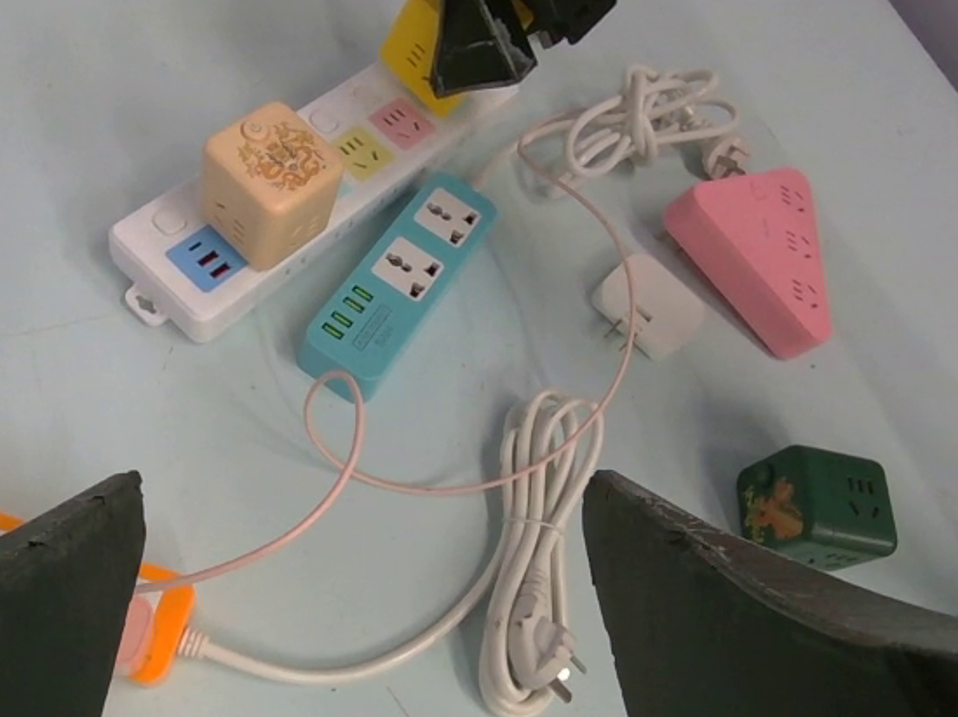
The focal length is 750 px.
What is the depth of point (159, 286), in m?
0.400
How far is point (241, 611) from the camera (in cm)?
36.9
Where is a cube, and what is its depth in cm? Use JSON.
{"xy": [812, 493], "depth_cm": 40.1}
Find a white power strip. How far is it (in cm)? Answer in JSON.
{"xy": [392, 141], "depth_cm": 47.8}
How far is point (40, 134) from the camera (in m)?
0.459
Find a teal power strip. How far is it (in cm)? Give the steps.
Position in the image: (366, 324)
Edges: (362, 261), (430, 309)
Size in pixels = √((430 - 362)² + (309 - 261)²) = 83 px
Real size ≈ 4.8 cm
Distance = focal length · real size / size in pixels = 750 · 4.8 / 83 = 43.4 cm
